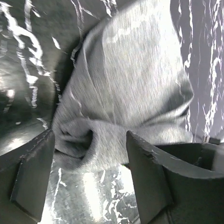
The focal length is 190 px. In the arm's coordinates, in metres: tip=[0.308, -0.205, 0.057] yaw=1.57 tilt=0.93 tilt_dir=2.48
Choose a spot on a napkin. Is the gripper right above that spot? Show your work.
Napkin: at (132, 90)
Spot straight below the gripper: (64, 124)
Offset right in the image ≈ 0.103 m
Offset up in the image ≈ 0.030 m
Image right, in the arm's axes = (cos(yaw), sin(yaw)) = (cos(1.57), sin(1.57)) = (0.001, 1.000)
Image up, in the arm's axes = (-sin(yaw), cos(yaw)) = (-1.000, 0.001)
Move = offset right × image right + offset up × image up = 0.103 × (0.001, 1.000) + 0.030 × (-1.000, 0.001) = (-0.030, 0.103) m
New position = tip + move = (0.308, -0.205) + (-0.030, 0.103) = (0.278, -0.102) m
Length of the move = √((-0.030)² + 0.103²) = 0.107 m
Lined up (within 0.02 m)? 0.107 ≥ 0.02, so no
